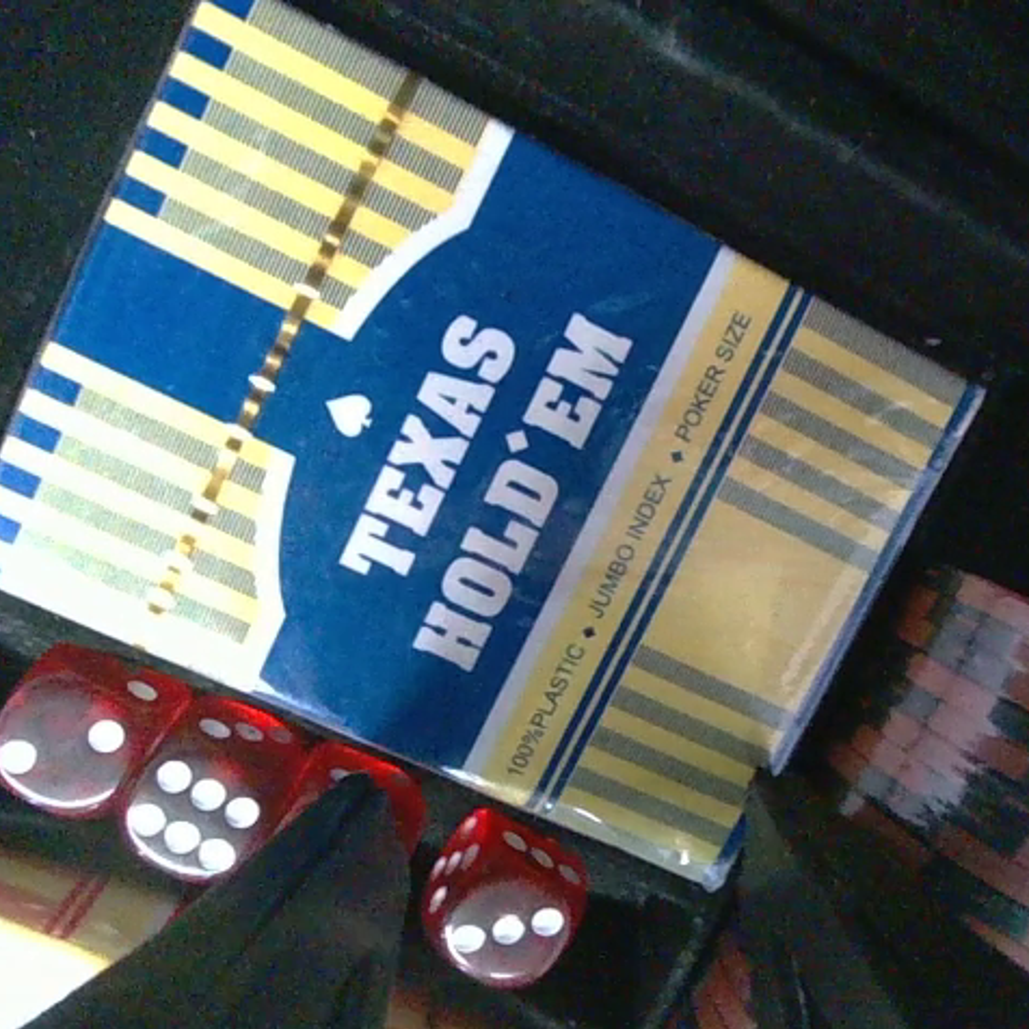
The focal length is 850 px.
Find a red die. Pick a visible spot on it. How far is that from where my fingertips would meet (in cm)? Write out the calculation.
Where the fingertips would meet: pixel (570, 817), depth ≈ 9.5 cm
Red die: pixel (504, 896), depth ≈ 9.9 cm
Forward = object depth - fingertip depth = 9.9 - 9.5 = 0.4 cm
Right of the fingertips ≈ -0.8 cm
Down from the fingertips ≈ 1.1 cm
Distance = √(forward² + right² + down²) = √(0.4² + (-0.8)² + 1.1²) = 1.4 cm
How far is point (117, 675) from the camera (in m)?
0.093
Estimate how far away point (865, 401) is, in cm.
9.1
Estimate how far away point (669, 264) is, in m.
0.087
